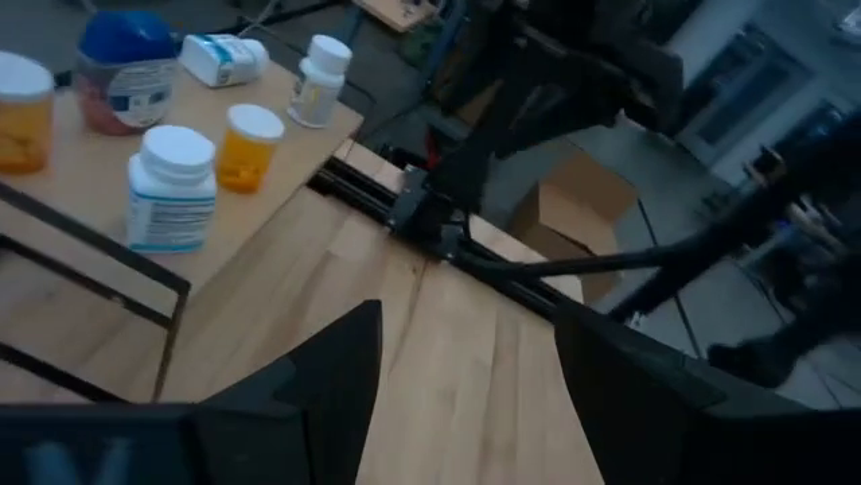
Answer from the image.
Looking across the image horizontally, which side of the gripper fingers is the printed label located at (168, 221) on?
Answer: left
Based on the image, should the gripper go left or right to approach the white bottle located at (171, 177)?
Answer: left
